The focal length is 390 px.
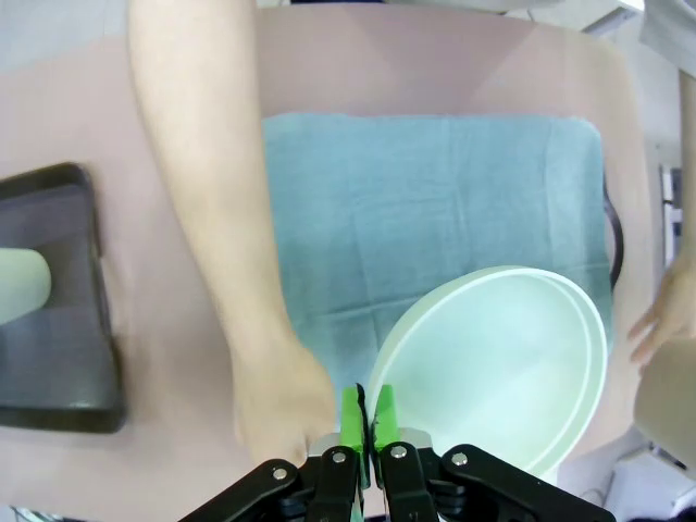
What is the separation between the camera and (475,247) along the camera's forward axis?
425mm

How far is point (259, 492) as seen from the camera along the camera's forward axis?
0.09 m

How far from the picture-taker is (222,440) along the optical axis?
1.252 ft

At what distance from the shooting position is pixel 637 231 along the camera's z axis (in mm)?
473

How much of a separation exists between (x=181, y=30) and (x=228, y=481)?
1.402 feet

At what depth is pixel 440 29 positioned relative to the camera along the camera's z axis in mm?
404

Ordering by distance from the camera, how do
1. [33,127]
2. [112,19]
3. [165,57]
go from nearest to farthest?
[165,57]
[33,127]
[112,19]

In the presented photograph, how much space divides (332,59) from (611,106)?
0.43 metres

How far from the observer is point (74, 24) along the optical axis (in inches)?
37.41

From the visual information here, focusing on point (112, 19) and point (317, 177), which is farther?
point (112, 19)

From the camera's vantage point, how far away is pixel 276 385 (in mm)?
244

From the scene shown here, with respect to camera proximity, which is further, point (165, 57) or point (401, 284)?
point (401, 284)

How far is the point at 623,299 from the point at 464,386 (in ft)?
1.48

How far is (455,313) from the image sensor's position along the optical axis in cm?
17.1

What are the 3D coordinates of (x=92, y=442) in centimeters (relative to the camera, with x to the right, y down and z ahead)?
(-27.3, 19.0, 34.5)

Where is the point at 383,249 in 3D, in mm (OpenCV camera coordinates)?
(43, -20, 398)

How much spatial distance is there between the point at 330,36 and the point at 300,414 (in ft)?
1.21

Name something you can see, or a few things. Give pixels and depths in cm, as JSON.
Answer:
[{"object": "mat", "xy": [436, 211], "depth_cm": 41.4}]
